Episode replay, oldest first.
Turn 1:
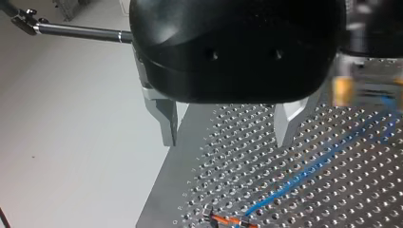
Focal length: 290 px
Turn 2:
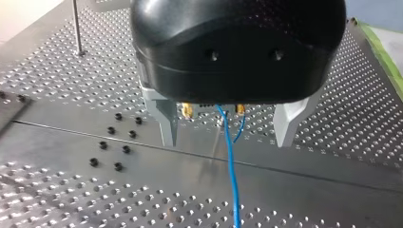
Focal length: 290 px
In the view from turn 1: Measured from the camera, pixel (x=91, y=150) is 1.42 m away.
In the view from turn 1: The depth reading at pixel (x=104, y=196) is 1.27 m.
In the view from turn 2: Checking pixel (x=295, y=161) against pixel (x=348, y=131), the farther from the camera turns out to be pixel (x=348, y=131).
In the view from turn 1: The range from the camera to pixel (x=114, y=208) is 1.24 m.
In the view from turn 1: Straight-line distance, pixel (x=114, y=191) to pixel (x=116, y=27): 1.19 m.
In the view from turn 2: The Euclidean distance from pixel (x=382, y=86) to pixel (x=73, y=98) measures 0.63 m.
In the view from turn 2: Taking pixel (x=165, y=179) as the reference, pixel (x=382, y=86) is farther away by 0.28 m.
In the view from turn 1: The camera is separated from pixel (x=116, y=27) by 1.97 m.
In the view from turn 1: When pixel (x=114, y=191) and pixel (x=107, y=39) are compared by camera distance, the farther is pixel (x=114, y=191).
